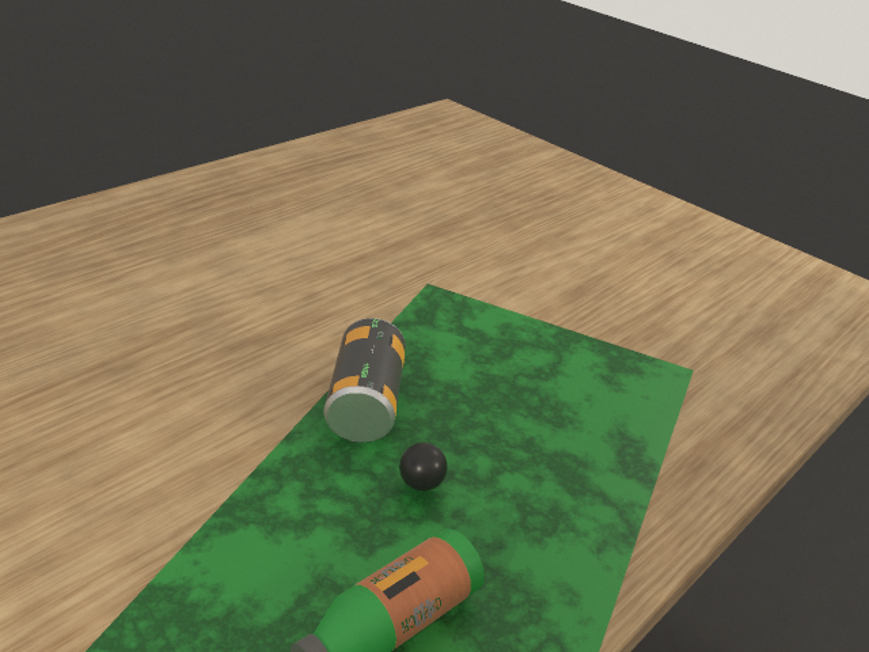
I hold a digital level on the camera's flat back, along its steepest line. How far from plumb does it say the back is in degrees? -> roughly 34°
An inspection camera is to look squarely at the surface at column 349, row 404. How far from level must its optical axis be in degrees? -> roughly 0°
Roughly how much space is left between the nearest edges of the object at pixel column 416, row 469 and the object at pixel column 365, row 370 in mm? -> roughly 34 mm
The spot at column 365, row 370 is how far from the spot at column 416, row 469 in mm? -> roughly 110 mm
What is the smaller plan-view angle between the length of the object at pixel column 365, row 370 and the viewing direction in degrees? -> roughly 1°
